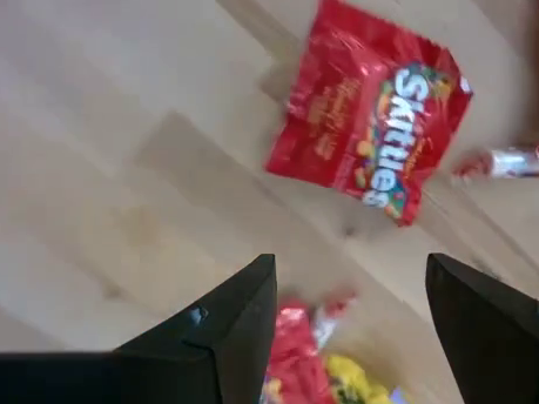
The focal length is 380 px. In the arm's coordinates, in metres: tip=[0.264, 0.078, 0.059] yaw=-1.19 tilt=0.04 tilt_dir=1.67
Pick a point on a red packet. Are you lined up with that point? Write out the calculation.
Red packet: at (378, 101)
Spot straight below the gripper: (355, 199)
Error right in the image: about 0.008 m
Error up in the image: about 0.043 m
Image right, in the arm's axes = (cos(yaw), sin(yaw)) = (cos(-1.19), sin(-1.19)) = (0.372, -0.928)
Image up, in the arm's axes = (-sin(yaw), cos(yaw)) = (0.928, 0.372)
Move = error right * image right + error up * image up = 0.008 * (0.372, -0.928) + 0.043 * (0.928, 0.372) = (0.043, 0.009) m
New position = tip + move = (0.264, 0.078) + (0.043, 0.009) = (0.307, 0.087) m
Length of the move = sqrt(0.043^2 + 0.009^2) = 0.044 m
Lined up (within 0.02 m)? 0.044 >= 0.02, so no
